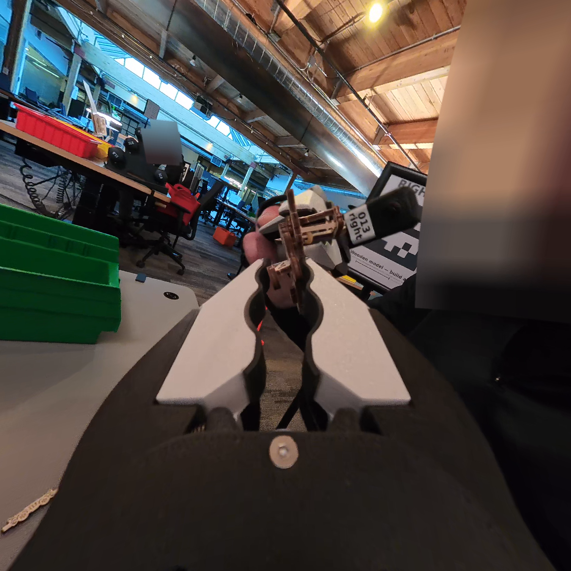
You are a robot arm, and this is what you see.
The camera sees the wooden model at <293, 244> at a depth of 13 cm.
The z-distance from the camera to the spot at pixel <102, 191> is 220 cm.
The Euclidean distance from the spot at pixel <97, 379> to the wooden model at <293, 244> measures 32 cm.
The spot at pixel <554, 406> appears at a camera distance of 21 cm.
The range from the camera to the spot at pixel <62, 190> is 223 cm.
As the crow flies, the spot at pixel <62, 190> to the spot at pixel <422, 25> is 405 cm.
